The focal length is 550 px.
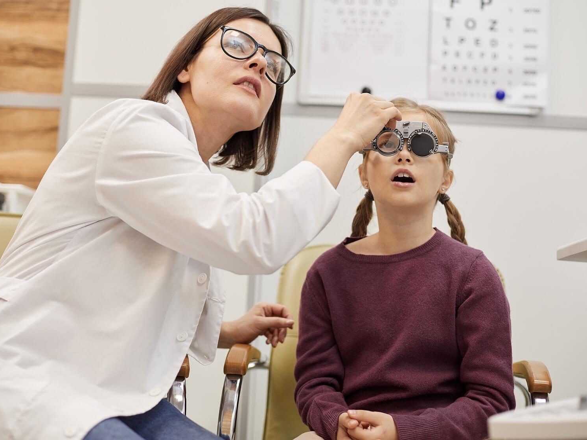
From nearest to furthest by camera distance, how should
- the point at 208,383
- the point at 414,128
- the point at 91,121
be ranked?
the point at 91,121, the point at 414,128, the point at 208,383

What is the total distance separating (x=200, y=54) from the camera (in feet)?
4.06

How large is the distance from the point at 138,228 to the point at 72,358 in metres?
0.24

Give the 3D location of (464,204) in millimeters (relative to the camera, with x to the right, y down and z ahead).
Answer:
(690, -63, 2188)

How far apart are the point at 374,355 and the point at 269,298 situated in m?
0.94

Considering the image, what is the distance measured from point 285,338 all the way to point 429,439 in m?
0.74

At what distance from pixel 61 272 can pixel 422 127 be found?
83 centimetres

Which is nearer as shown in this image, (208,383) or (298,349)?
(298,349)

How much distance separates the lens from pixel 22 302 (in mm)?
903

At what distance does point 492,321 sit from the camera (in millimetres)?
1215

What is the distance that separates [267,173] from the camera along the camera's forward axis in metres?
1.56

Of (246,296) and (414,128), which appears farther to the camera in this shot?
(246,296)

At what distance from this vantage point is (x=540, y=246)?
7.04 feet

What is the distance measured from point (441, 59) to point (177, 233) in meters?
1.70

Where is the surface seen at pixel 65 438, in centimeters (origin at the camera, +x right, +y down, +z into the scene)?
(-32, 31, 78)

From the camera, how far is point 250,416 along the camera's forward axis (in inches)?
80.8

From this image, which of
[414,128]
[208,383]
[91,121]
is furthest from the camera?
[208,383]

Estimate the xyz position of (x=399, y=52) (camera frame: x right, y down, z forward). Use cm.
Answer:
(44, -70, 226)

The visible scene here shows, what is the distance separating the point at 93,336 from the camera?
0.93 metres

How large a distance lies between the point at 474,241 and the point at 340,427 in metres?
1.25

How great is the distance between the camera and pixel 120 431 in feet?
2.68

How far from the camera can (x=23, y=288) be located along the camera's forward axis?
0.91m

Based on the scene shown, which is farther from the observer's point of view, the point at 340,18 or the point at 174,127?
the point at 340,18
